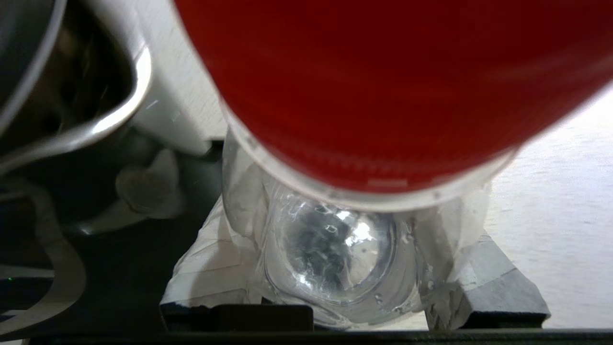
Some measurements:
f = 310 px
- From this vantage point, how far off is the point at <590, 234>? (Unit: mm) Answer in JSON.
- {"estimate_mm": 290}
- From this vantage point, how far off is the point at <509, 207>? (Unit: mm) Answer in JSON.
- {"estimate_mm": 296}
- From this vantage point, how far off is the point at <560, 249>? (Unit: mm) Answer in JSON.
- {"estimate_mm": 284}
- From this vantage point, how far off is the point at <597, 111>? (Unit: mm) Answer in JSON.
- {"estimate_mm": 335}
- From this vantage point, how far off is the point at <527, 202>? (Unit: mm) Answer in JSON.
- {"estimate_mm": 299}
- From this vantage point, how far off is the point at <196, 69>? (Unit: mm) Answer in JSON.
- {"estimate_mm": 338}
